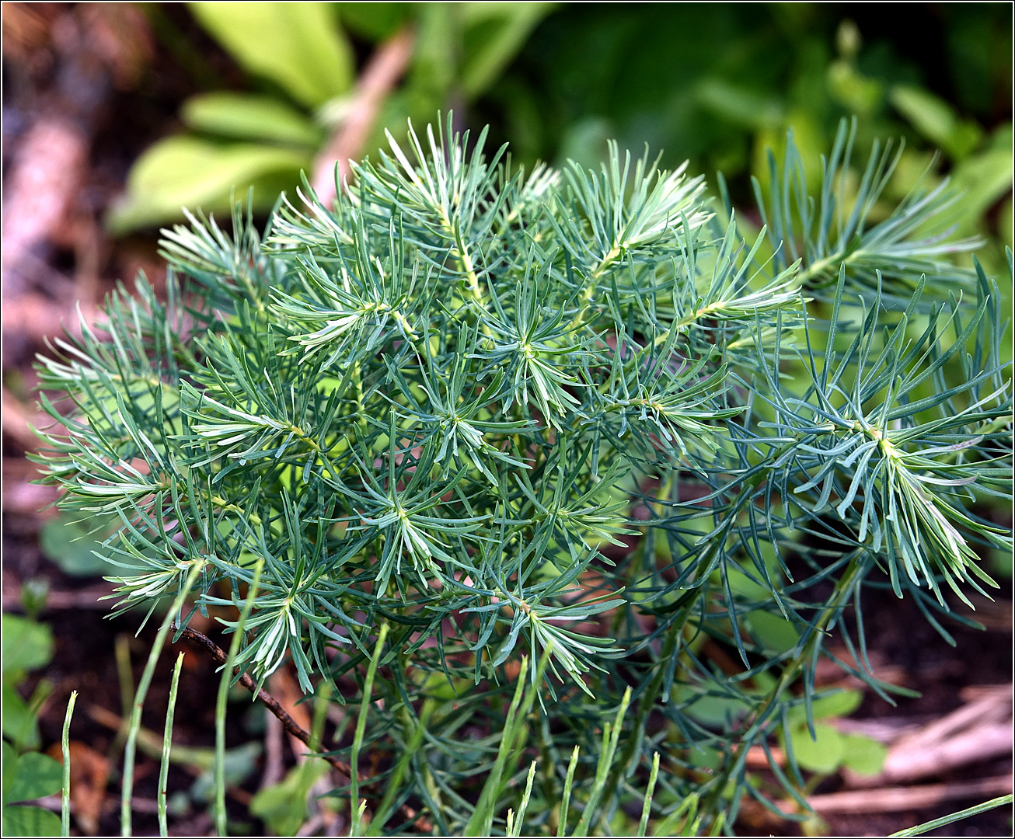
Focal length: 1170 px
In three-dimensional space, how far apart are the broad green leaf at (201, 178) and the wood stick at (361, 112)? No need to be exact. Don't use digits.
seventy-one millimetres
